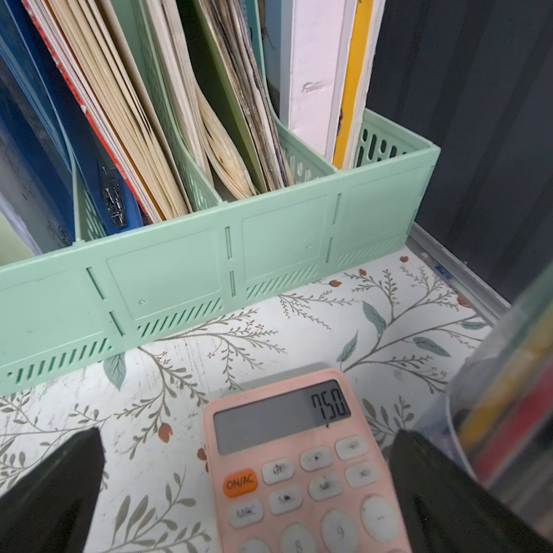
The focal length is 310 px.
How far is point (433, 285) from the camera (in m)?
0.272
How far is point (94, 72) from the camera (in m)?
0.187
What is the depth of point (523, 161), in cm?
23.6
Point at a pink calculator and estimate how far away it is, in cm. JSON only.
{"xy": [304, 494], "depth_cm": 15.7}
